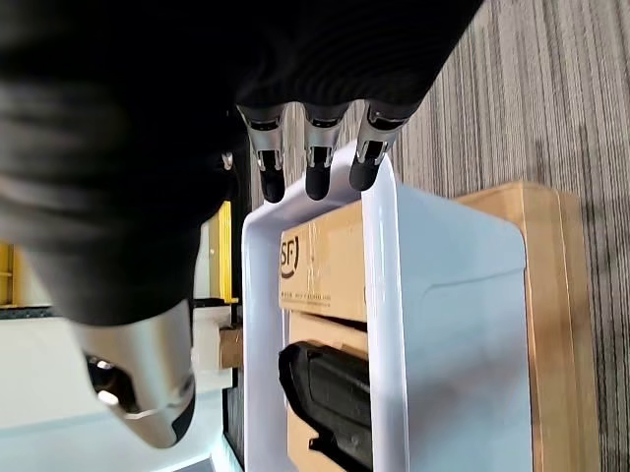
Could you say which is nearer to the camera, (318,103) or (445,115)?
(318,103)

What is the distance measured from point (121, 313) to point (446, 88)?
0.758 metres

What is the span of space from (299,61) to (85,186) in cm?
4.7

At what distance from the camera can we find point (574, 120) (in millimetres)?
465

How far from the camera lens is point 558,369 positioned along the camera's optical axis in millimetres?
391

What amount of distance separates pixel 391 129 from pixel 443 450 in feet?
0.851

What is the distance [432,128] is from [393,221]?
0.547 m

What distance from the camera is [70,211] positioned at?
5.1 cm

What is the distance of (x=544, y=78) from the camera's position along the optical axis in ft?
1.621

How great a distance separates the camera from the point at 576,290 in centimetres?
42.5

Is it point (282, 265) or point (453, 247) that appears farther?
point (282, 265)

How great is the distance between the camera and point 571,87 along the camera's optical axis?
46.7 cm

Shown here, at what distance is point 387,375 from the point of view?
0.223 meters

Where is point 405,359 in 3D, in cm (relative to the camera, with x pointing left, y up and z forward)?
(-7.7, -7.9, 22.6)

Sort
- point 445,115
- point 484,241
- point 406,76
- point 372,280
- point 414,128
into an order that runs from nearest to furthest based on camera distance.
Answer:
point 406,76 < point 372,280 < point 484,241 < point 445,115 < point 414,128

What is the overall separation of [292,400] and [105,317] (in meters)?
0.442

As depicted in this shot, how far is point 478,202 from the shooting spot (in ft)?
1.366

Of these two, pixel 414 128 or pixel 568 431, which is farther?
pixel 414 128

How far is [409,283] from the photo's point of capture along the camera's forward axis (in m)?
0.246

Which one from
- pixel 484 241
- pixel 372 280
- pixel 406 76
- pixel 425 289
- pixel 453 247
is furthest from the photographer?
pixel 484 241

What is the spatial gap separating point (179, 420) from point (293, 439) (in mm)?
504

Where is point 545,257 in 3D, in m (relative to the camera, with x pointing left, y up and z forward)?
(-0.309, -0.007, 0.391)

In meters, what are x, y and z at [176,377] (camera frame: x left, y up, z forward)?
(0.030, -0.031, 0.076)
